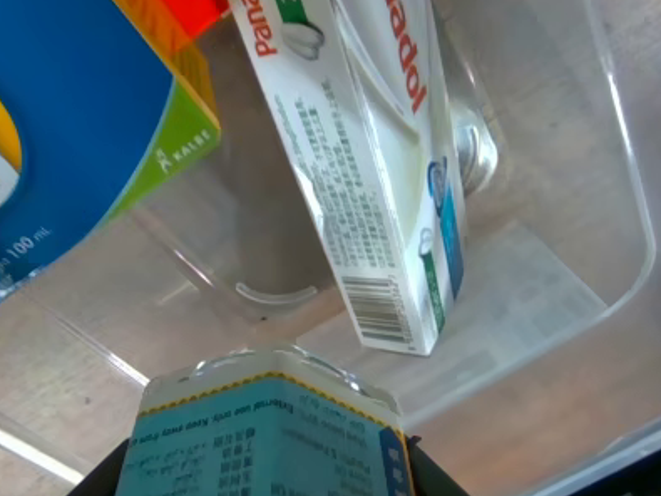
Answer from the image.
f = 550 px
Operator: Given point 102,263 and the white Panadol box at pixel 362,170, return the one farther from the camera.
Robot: My answer is point 102,263.
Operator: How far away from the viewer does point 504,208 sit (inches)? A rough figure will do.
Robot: 8 inches.
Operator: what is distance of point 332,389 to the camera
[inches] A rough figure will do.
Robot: Around 3 inches.
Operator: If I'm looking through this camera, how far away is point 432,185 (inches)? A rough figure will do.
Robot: Somewhere near 6 inches.
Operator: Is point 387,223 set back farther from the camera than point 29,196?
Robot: yes
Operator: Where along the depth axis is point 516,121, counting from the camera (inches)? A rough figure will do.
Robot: It's about 8 inches away.
